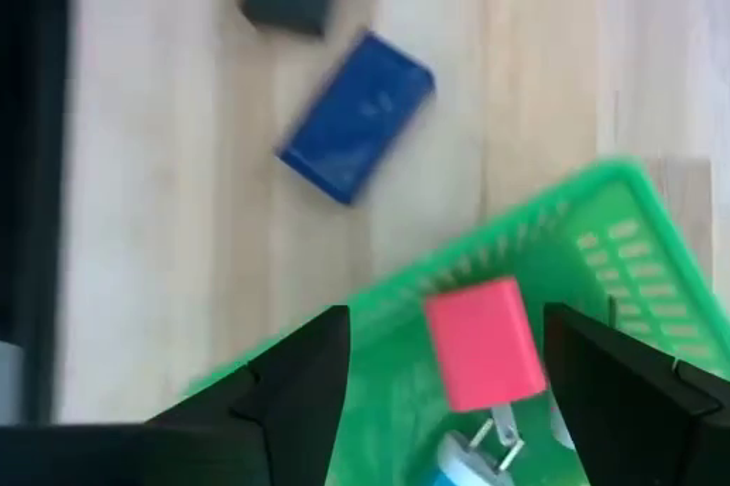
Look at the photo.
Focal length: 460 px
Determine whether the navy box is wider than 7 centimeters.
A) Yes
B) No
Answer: B
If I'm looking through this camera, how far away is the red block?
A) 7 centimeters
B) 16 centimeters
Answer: B
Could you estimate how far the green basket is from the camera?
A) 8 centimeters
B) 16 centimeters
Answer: B
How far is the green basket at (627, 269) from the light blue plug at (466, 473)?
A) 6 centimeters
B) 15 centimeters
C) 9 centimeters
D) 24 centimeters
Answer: C
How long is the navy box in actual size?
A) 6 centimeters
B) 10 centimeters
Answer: A
